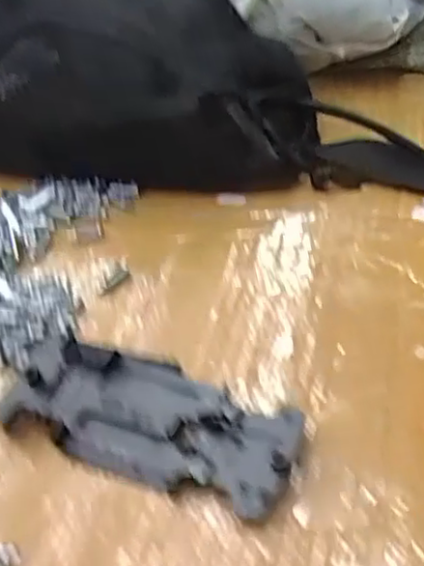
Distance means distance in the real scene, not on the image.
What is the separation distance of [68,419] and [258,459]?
8.2 centimetres

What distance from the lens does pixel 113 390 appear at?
0.932 ft

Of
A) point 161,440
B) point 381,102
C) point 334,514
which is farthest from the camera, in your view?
point 381,102

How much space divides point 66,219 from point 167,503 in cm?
19.2

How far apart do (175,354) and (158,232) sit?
93mm

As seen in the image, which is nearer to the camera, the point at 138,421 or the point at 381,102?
the point at 138,421

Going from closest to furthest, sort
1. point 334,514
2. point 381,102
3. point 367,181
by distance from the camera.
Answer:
point 334,514, point 367,181, point 381,102

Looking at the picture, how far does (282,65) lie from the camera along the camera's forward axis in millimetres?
407

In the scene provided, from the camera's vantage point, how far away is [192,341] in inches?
11.91

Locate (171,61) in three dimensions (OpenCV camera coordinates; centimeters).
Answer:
(-1.9, -11.1, 37.1)

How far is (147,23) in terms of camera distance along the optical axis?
389 mm

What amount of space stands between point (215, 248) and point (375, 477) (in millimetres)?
154

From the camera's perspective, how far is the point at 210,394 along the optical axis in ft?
0.884

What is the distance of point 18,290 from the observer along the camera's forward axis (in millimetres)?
347

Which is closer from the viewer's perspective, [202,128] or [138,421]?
[138,421]

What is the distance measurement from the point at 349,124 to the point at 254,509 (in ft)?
0.728

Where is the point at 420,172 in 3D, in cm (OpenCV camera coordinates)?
(11.2, -5.8, 36.2)

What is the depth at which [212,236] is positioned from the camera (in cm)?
35.9

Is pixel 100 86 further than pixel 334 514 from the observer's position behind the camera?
Yes

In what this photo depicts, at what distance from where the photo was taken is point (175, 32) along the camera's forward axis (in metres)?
0.386

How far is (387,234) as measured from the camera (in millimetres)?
333

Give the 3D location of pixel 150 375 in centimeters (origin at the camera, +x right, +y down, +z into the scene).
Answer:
(-2.5, 3.9, 28.6)

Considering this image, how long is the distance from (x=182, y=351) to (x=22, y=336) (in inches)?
2.99
